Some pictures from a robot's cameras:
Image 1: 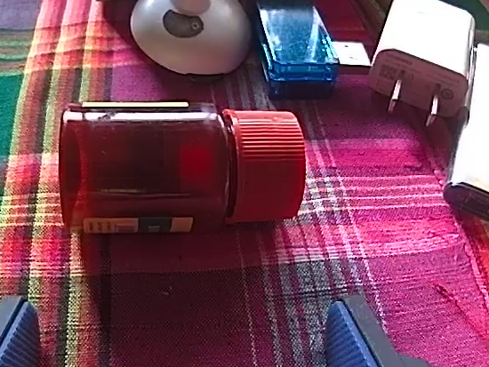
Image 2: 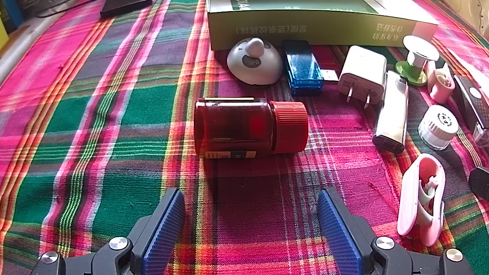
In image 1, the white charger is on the right.
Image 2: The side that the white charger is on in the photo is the right.
